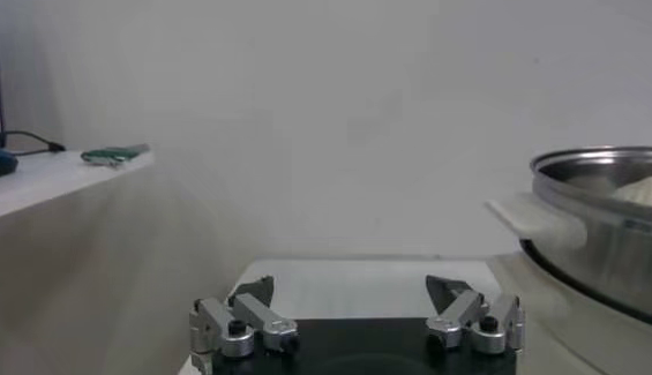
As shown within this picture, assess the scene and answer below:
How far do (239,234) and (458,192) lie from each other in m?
0.391

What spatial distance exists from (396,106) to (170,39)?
385 mm

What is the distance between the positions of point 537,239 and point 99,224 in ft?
2.414

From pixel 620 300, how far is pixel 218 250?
60.8 centimetres

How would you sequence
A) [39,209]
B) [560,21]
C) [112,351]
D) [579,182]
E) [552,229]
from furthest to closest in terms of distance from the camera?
[112,351] > [39,209] > [560,21] > [579,182] > [552,229]

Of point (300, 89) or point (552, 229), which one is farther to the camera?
point (300, 89)

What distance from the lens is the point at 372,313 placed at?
509 millimetres

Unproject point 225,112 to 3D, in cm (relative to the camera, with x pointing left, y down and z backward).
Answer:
(16.9, -12.6, -64.1)

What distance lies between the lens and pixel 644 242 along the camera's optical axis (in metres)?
0.220

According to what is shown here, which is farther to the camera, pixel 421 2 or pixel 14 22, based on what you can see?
pixel 14 22

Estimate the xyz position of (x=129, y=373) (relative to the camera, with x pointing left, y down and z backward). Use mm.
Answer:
(415, 393, -794)

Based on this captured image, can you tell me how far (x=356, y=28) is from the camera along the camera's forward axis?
0.585 m

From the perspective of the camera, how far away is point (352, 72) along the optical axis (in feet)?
1.972

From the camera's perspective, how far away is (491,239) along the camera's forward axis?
638mm

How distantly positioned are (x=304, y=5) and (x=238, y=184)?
0.310 m

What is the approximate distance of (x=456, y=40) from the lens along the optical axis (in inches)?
22.49

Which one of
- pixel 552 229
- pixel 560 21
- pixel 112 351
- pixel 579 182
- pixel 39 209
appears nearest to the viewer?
pixel 552 229

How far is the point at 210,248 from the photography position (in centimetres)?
70.4

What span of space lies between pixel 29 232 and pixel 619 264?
91.8 cm

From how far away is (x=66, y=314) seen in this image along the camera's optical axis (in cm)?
77.6

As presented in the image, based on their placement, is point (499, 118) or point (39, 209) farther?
point (39, 209)

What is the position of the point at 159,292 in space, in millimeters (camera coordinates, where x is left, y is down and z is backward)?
(325, 205, -738)

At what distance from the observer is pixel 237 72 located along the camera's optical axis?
623 mm
